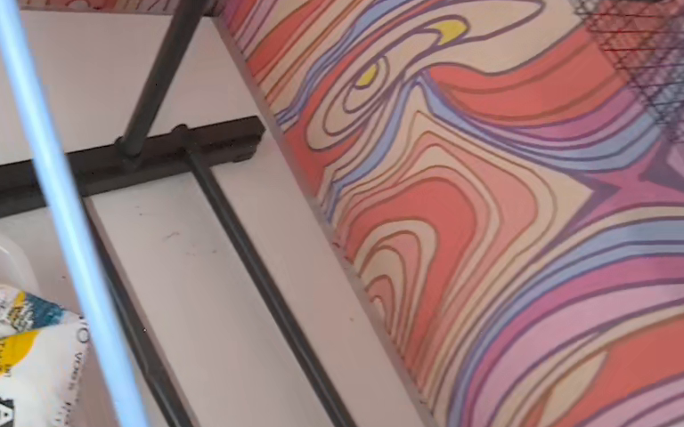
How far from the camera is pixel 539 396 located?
2.101 ft

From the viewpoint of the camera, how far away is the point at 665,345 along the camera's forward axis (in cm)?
57.2

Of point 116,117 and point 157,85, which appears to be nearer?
point 157,85

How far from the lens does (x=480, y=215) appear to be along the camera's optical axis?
26.17 inches

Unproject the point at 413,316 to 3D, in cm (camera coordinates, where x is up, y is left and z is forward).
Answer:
(-11.4, -7.5, 72.2)

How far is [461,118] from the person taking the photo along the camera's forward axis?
668 millimetres

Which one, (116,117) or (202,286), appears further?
(116,117)

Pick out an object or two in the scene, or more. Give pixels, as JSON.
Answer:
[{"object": "hanger", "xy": [58, 186]}]

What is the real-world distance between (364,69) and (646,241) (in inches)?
13.05

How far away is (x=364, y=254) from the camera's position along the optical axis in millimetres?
761

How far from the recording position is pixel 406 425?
0.66 meters

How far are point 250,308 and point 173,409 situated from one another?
0.15 meters

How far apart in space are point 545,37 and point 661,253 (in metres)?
0.20

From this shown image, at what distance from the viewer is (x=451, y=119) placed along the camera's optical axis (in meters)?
0.68

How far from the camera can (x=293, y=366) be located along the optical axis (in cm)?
60.8

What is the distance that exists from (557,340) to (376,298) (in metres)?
0.21

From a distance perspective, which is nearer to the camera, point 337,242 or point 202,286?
point 202,286

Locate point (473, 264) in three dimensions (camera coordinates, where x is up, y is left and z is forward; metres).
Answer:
(-0.054, -0.128, 0.674)
